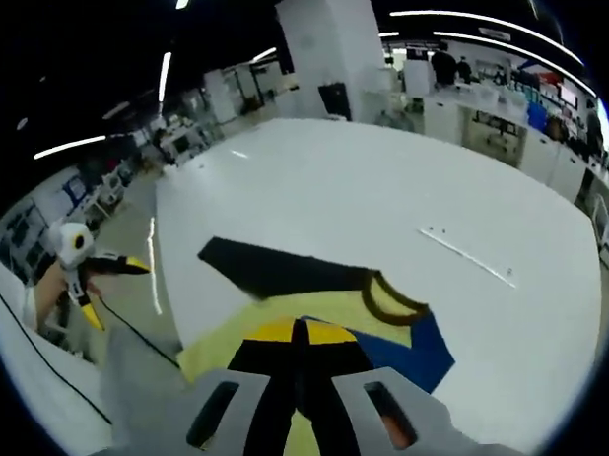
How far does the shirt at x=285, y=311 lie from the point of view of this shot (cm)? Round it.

37cm

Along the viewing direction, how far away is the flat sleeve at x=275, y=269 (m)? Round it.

0.45m

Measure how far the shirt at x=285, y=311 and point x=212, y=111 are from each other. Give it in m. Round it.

5.83m

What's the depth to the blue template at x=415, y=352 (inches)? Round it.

10in

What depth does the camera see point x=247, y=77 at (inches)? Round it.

175in

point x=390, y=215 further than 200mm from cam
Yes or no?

yes

